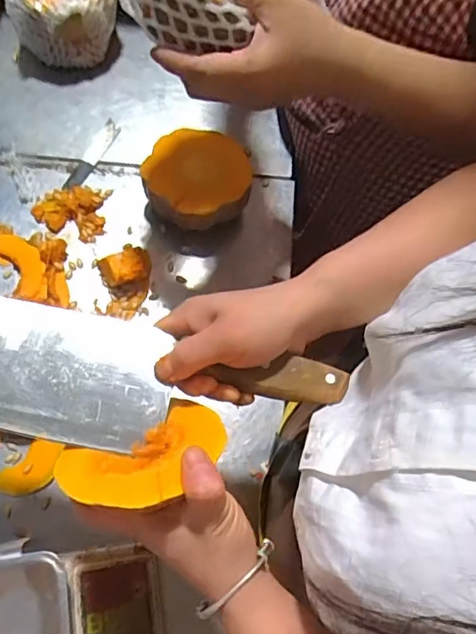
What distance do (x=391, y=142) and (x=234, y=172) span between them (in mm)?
170

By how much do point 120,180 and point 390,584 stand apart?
58.3 cm

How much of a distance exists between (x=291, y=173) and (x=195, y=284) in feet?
0.640

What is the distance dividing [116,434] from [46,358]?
7.4cm

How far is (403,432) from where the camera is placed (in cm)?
23.4

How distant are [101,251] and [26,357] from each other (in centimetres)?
29.3

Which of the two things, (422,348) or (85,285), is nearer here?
(422,348)

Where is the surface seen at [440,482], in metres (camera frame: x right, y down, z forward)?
(0.079, 0.068, 0.210)

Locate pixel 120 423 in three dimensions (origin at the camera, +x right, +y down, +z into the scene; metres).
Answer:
(-0.079, 0.073, 0.336)

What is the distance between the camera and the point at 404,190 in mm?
631

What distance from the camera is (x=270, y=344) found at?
346 millimetres

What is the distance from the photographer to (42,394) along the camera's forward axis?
1.103ft

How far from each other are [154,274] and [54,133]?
247 millimetres

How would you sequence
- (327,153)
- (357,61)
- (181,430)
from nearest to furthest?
(181,430) → (357,61) → (327,153)

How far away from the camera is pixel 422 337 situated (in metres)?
0.238

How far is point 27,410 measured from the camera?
330mm

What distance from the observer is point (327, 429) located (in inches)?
12.55

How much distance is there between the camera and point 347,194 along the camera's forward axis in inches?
26.08

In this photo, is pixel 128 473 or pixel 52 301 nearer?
pixel 128 473

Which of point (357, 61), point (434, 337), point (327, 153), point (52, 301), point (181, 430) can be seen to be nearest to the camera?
point (434, 337)

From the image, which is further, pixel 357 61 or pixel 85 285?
pixel 85 285

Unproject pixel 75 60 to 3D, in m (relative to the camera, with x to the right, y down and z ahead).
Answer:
(-0.216, -0.324, 0.716)

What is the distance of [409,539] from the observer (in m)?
0.205
